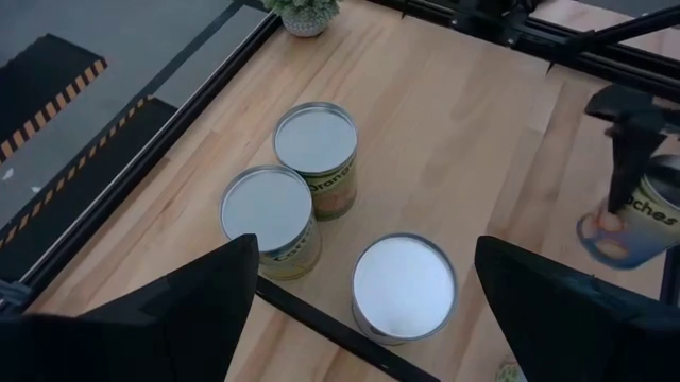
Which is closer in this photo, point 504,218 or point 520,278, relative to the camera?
point 520,278

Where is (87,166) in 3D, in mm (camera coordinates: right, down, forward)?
(-1140, -127, 1525)

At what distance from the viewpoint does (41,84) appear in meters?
1.741

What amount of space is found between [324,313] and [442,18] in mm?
616

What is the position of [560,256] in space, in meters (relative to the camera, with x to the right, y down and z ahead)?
(0.301, 0.085, 0.470)

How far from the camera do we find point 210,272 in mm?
76

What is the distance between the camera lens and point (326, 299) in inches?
12.13

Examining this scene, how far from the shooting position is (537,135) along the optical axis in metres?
0.553

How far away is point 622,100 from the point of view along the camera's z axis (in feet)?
0.933

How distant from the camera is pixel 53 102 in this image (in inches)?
66.59

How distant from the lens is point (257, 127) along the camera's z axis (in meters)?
0.572

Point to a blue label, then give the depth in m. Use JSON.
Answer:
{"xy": [638, 212], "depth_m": 0.292}

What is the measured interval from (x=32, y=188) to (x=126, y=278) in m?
1.490

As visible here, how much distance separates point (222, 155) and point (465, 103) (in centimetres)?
37.0

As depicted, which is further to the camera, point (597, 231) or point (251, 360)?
point (251, 360)

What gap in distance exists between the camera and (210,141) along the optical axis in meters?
0.562

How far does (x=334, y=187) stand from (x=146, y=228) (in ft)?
1.174

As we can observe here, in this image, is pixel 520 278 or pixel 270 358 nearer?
pixel 520 278
